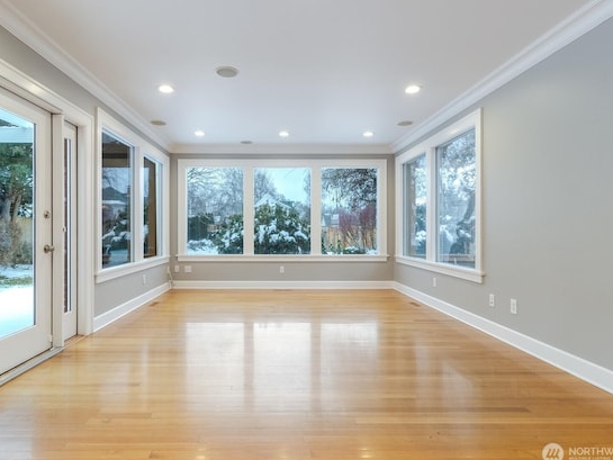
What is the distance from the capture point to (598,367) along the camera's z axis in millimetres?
2480

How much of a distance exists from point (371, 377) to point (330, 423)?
0.71 metres

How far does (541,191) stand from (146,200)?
196 inches

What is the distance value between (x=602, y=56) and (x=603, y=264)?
4.59 feet

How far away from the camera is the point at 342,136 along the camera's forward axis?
18.6 ft

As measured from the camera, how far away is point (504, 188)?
3.46 metres

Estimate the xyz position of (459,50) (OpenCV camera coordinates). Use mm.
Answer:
(1255, -1488, 2967)

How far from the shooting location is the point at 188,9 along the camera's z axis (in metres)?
2.30

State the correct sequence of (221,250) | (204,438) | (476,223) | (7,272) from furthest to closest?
(221,250), (476,223), (7,272), (204,438)

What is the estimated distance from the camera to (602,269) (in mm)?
2477

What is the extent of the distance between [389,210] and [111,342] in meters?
4.87

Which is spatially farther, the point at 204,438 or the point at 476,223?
the point at 476,223

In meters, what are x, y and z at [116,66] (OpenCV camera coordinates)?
(-1.74, -1.49, 3.08)

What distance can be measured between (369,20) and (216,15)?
3.52 ft

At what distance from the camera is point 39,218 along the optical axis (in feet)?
9.09

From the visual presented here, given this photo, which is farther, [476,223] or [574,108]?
[476,223]

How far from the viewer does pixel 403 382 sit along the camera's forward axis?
246 cm

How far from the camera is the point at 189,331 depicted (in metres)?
3.60

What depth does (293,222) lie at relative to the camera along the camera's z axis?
643cm

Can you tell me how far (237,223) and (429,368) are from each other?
14.4 ft

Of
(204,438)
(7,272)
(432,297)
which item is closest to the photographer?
(204,438)

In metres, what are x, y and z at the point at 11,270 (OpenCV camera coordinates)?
(-2.23, 0.31, 2.50)
